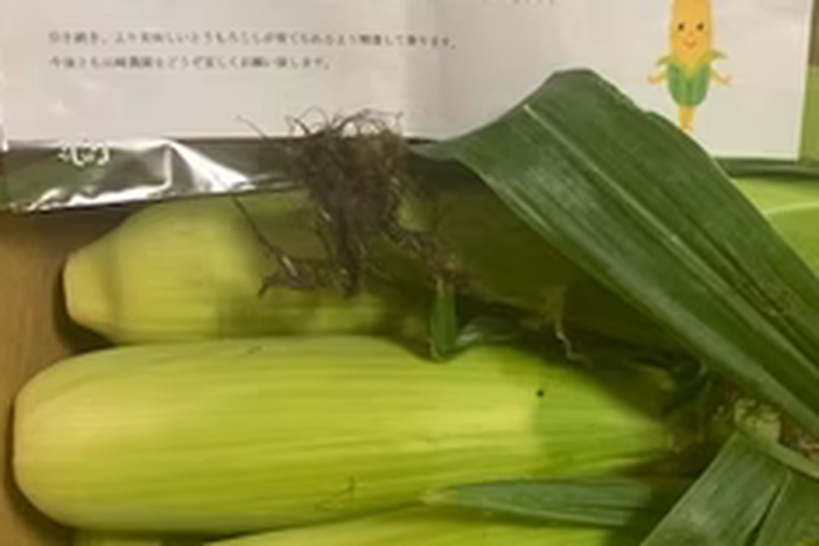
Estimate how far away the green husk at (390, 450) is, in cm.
36.7
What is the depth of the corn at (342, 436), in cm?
36.7
